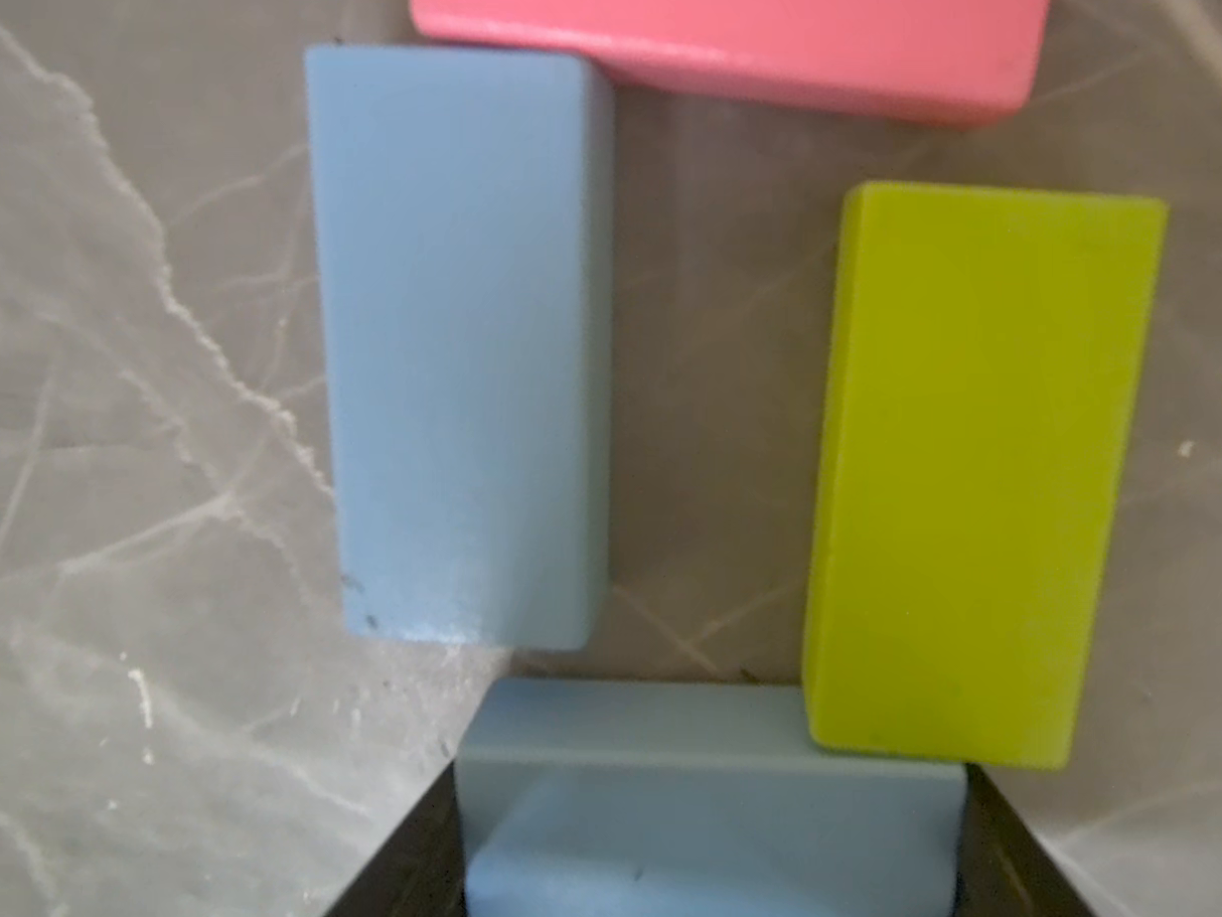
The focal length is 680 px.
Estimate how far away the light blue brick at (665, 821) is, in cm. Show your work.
Real size ≈ 5.8 cm
Opposite edges: (461, 814), (960, 833)
Size in the image = √((960 − 461)² + (833 − 814)²) = 499 px
Distance = focal length × real size ÷ size in the image = 680 × 5.8 ÷ 499 = 7.9 cm
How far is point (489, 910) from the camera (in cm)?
8.2
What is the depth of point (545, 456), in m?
0.073
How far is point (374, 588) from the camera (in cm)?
7.6
